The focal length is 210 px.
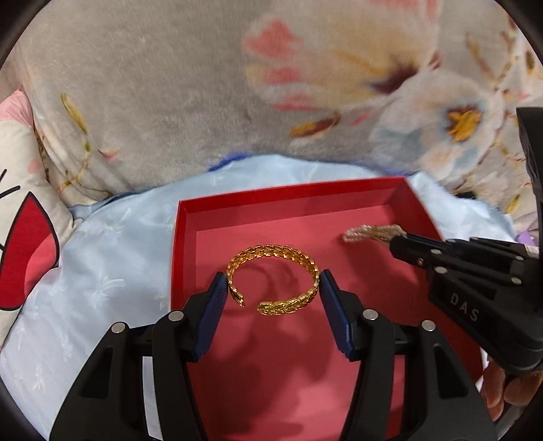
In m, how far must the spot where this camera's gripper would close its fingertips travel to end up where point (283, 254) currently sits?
0.018

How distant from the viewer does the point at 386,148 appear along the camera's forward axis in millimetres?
218

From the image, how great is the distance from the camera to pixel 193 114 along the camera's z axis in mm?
184

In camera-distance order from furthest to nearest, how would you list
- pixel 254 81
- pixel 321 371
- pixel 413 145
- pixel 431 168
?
pixel 431 168 > pixel 413 145 > pixel 254 81 > pixel 321 371

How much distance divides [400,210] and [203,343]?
0.783 feet

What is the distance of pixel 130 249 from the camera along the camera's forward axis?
196 millimetres

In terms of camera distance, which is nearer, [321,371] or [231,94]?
[321,371]

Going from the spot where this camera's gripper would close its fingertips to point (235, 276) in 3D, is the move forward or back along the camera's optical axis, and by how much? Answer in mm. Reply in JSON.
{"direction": "forward", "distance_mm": 56}

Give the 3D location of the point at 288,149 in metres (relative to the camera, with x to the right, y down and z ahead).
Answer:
(0.019, -0.081, 0.228)

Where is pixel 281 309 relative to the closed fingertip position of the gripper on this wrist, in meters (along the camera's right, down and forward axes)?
(0.006, 0.016, -0.020)

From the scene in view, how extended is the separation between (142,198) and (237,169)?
0.136m

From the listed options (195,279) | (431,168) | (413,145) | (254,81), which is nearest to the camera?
(254,81)

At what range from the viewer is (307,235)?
0.212 meters

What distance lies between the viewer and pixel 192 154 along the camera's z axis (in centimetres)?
23.0

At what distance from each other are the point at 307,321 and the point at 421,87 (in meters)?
0.254

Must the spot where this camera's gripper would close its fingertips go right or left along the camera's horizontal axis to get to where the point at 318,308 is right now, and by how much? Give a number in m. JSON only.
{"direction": "right", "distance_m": 0.041}

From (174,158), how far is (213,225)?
4.06 inches

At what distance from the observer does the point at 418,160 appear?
0.716 feet

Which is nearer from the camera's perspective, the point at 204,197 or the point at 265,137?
the point at 204,197

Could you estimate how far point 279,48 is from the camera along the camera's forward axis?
12.9cm

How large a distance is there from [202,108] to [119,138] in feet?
0.370

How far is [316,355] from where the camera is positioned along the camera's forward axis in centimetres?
14.4

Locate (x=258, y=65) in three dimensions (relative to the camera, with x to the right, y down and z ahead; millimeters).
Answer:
(-11, -133, 144)

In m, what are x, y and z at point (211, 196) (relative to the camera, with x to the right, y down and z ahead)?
(-0.053, -0.021, 0.180)

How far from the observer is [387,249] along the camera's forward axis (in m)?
0.201

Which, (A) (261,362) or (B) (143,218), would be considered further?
(B) (143,218)

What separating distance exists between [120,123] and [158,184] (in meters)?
0.104
